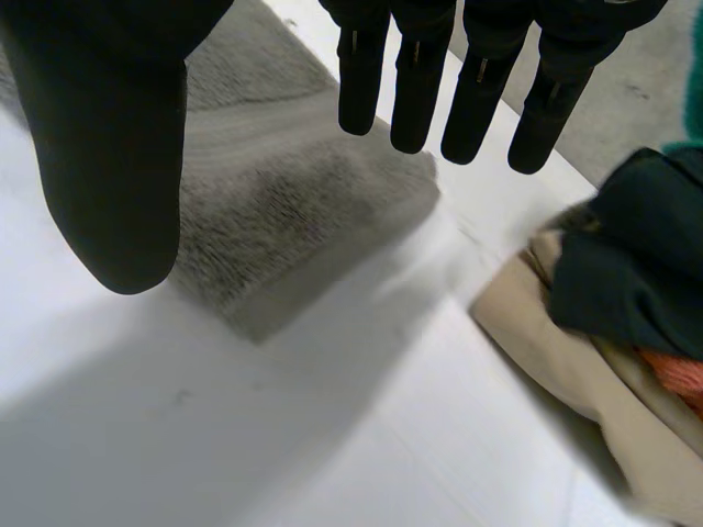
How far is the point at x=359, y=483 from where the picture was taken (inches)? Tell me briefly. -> Approximately 5.5 inches.
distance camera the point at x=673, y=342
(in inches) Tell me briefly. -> Approximately 7.3 inches.
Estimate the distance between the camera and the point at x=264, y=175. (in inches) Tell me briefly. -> 8.2 inches or so.
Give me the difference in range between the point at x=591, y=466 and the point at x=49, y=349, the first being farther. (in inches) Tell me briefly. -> 3.5 inches farther.
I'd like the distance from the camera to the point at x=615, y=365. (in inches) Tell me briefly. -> I'd say 8.0 inches.
